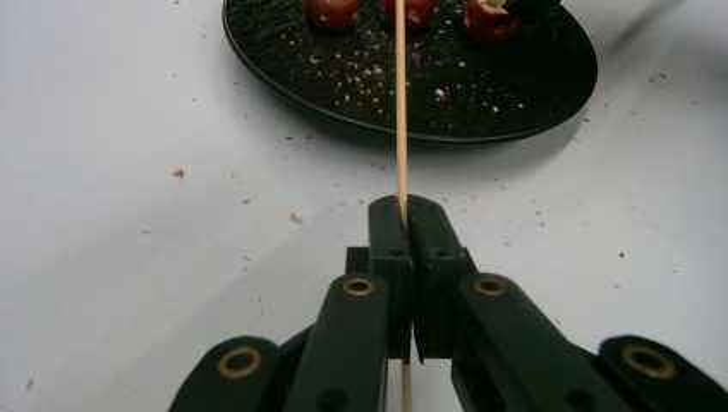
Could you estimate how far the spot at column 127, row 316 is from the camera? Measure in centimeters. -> The depth is 12 cm.
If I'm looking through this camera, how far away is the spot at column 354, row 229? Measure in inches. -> Approximately 6 in.
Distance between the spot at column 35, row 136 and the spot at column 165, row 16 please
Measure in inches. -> Somewhere around 4 in.
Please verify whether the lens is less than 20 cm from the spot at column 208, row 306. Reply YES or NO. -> YES
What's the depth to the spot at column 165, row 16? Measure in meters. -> Looks like 0.22 m.
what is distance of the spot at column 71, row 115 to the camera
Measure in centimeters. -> The spot at column 71, row 115 sits about 17 cm away.
